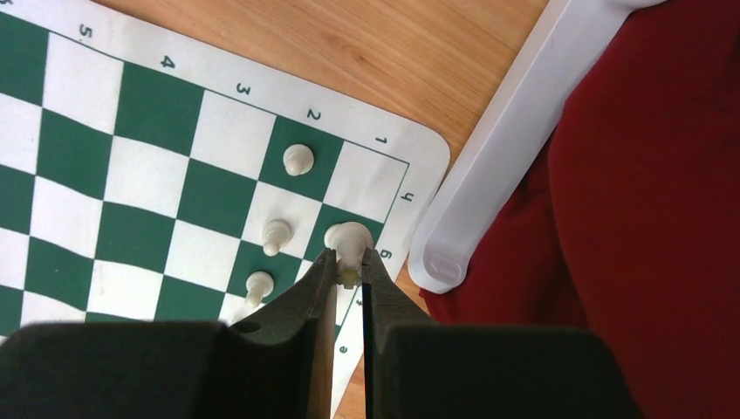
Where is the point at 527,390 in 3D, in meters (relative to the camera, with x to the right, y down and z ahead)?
(0.013, 0.015, 0.030)

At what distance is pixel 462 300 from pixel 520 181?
69mm

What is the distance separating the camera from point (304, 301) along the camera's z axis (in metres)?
0.09

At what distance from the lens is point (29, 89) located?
0.18 meters

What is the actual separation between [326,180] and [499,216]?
0.09 m

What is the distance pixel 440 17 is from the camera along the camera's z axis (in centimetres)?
18.2

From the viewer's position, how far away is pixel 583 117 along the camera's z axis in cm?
16.1

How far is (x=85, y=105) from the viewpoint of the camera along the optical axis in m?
0.18

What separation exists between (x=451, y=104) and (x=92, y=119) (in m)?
0.18

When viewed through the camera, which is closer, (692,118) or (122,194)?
(692,118)

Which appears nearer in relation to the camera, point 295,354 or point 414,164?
point 295,354

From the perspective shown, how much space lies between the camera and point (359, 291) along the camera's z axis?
0.10 meters

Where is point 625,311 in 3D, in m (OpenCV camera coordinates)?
(0.083, 0.033, 0.119)

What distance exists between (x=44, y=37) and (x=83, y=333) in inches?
8.29

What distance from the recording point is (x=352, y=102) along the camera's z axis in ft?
0.63

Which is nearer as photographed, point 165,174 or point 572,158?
point 572,158

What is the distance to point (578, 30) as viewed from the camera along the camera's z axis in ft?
0.55
